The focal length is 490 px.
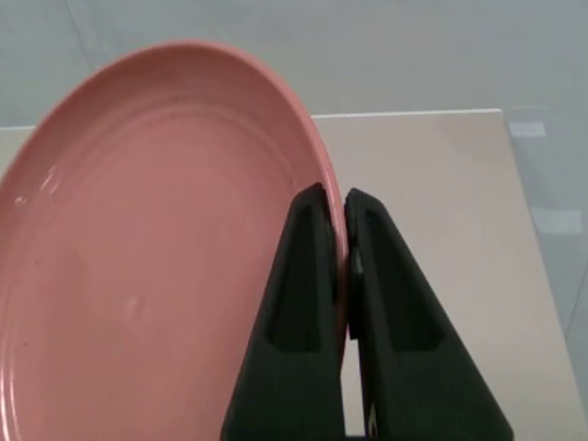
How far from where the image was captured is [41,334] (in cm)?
17.6

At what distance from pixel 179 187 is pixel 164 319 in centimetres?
4.3

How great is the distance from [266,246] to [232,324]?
0.025 metres

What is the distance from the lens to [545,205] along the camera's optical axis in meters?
0.761

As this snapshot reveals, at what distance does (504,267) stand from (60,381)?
1.199ft

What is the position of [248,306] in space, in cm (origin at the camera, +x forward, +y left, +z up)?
(13.9, 1.3, -2.4)

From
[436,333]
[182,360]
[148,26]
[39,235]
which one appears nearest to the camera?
[436,333]

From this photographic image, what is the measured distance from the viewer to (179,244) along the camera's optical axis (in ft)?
0.522

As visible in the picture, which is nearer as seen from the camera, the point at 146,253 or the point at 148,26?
the point at 146,253

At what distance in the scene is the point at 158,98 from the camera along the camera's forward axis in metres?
0.172

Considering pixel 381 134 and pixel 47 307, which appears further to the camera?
pixel 381 134

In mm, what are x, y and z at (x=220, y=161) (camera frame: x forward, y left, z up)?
(156, 23, 19)

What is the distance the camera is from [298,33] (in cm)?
68.8

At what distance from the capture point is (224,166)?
15.5cm

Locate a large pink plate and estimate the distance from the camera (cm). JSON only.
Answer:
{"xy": [133, 261], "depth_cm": 16.7}

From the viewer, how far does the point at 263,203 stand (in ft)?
0.471

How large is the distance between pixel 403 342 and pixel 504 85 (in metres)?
0.674

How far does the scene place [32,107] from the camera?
2.832ft
